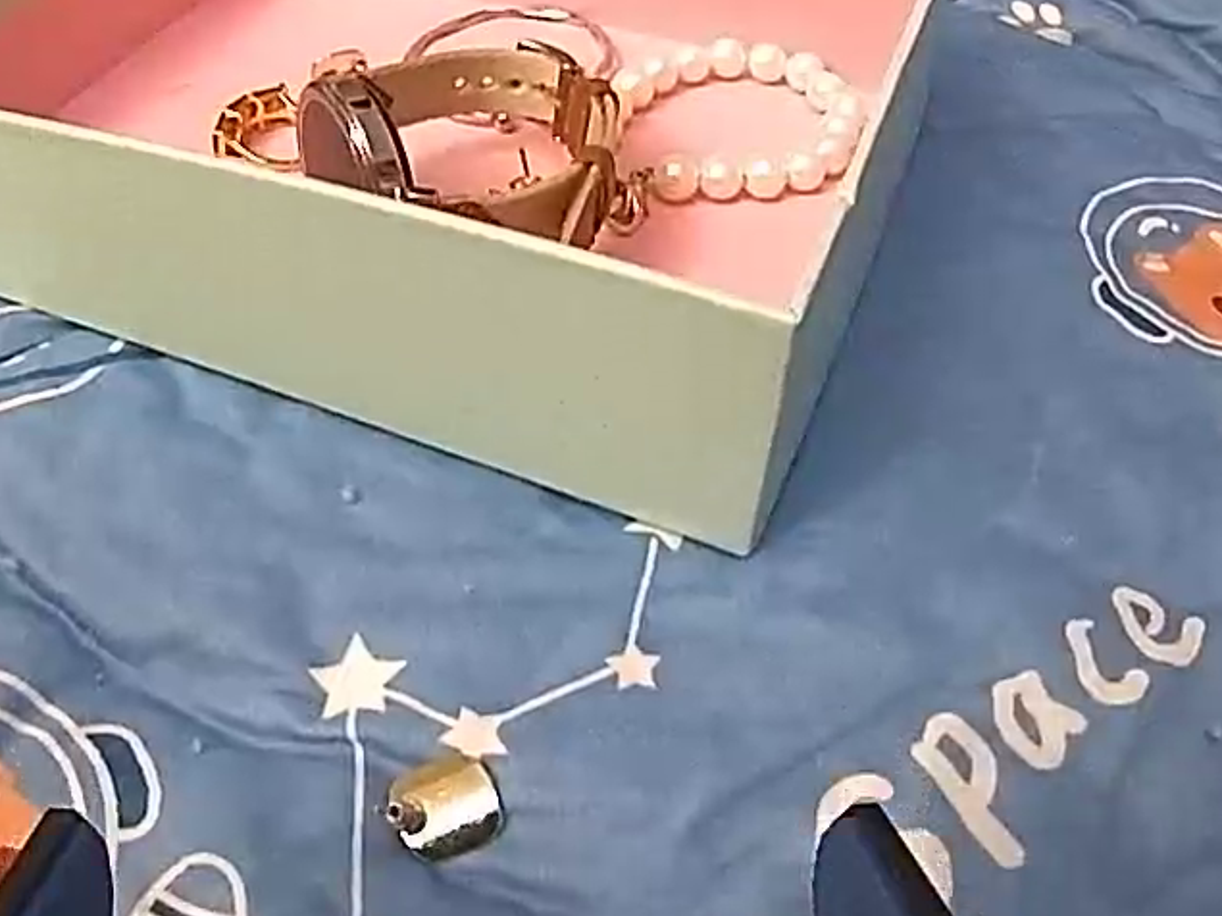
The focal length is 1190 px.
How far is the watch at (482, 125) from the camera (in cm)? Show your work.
True span ≈ 5.7 cm
Opposite edges: (309, 82), (617, 160)
Span in the image = √((617 - 309)² + (160 - 82)²) = 318 px
Depth = focal length · true span / span in the image = 1190 · 5.7 / 318 = 21.3 cm
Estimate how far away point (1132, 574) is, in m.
0.17
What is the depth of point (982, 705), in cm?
15.6
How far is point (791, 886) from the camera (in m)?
0.14
